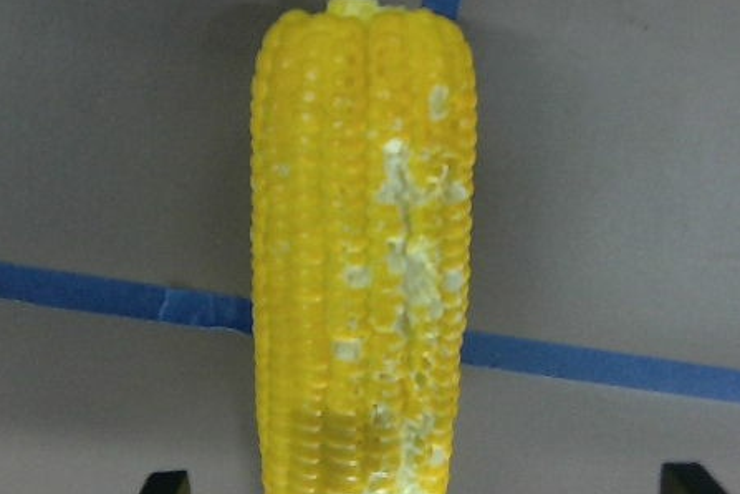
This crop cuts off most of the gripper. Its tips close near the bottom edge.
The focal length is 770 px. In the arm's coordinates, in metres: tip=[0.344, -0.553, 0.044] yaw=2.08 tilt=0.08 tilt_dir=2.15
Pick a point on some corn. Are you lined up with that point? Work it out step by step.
Corn: pixel (365, 101)
Spot straight below the gripper: (411, 458)
Gap right in the picture ≈ -0.008 m
Gap up in the picture ≈ 0.080 m
Picture right, in the arm's axes = (cos(yaw), sin(yaw)) = (cos(2.08), sin(2.08)) = (-0.487, 0.873)
Picture up, in the arm's axes = (-sin(yaw), cos(yaw)) = (-0.873, -0.487)
Move = gap right · picture right + gap up · picture up = -0.008 · (-0.487, 0.873) + 0.080 · (-0.873, -0.487) = (-0.066, -0.046) m
New position = tip + move = (0.344, -0.553) + (-0.066, -0.046) = (0.278, -0.599) m
Length of the move = √((-0.066)² + (-0.046)²) = 0.080 m
Lined up (within 0.02 m)? 0.080 ≥ 0.02, so no
